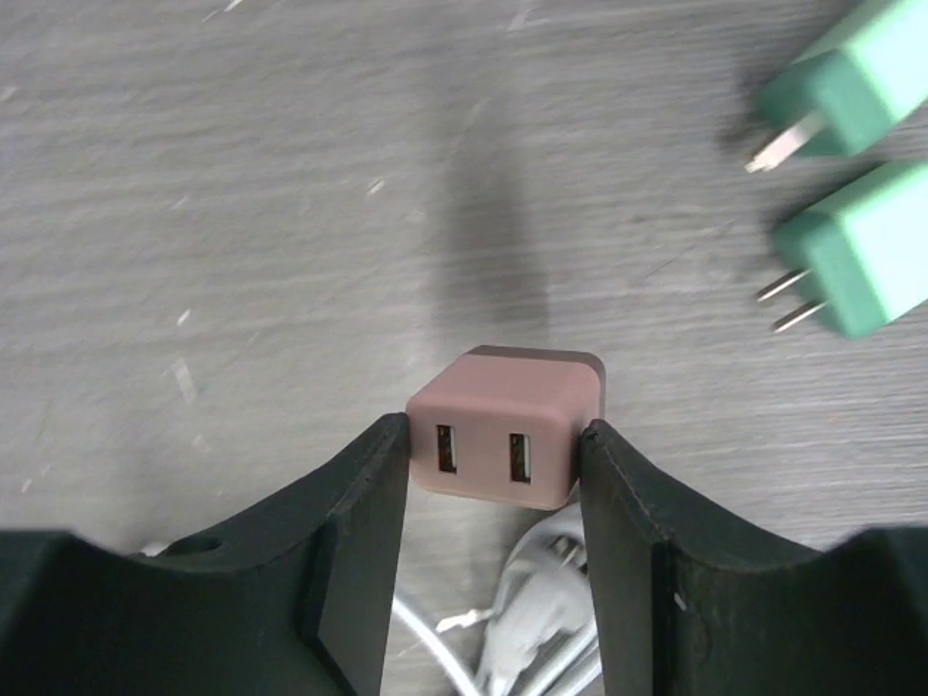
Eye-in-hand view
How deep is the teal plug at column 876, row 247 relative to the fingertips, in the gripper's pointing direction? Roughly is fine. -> approximately 63 mm
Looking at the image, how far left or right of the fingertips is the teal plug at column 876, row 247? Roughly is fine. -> 116 mm right
